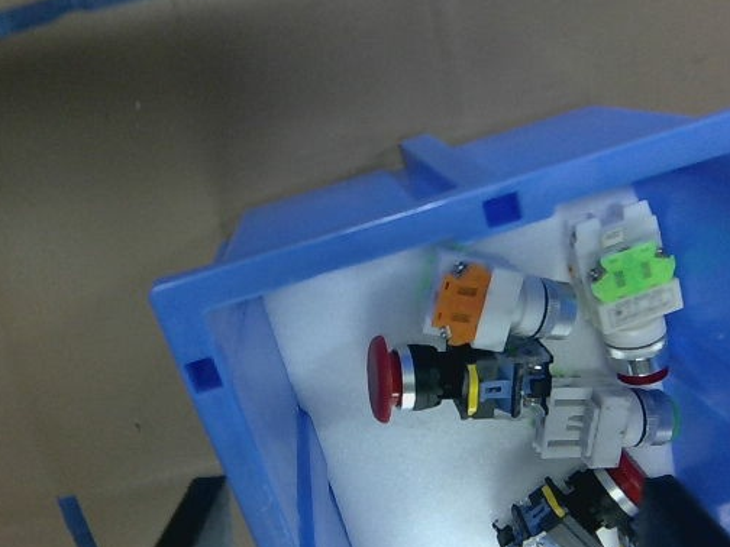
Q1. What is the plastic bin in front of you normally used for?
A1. Holding and storing parts

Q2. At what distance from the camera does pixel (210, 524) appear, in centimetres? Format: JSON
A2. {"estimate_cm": 12.8}

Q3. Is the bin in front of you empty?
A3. No, there are several switch parts in it.

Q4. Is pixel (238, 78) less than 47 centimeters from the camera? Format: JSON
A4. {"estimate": true}

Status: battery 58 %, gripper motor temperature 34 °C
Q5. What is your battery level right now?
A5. 58 %

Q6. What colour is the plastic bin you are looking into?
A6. Blue

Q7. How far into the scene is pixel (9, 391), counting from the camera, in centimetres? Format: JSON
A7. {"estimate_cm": 30.7}

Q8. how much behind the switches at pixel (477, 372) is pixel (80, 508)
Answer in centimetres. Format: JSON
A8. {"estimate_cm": 7.1}

